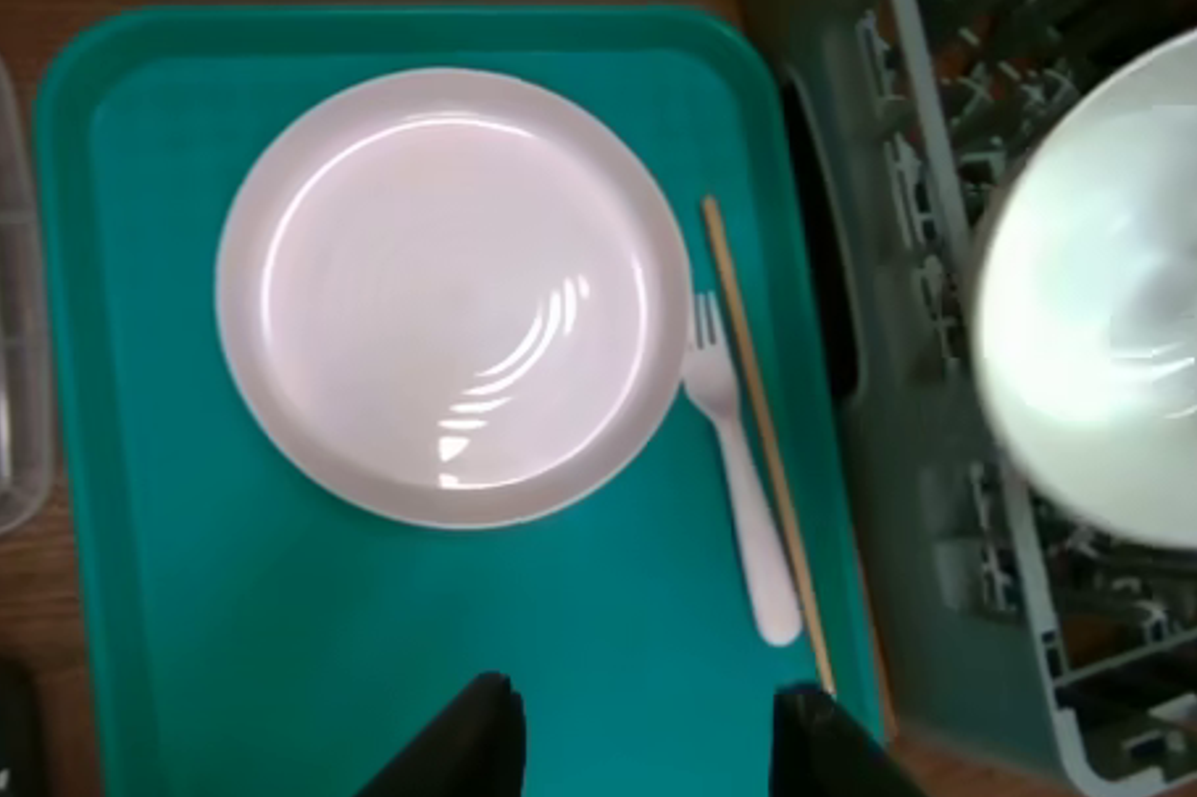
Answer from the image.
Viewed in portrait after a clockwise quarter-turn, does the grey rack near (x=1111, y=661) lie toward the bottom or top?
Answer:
Bottom.
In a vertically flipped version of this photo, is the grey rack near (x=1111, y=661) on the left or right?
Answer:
Right.
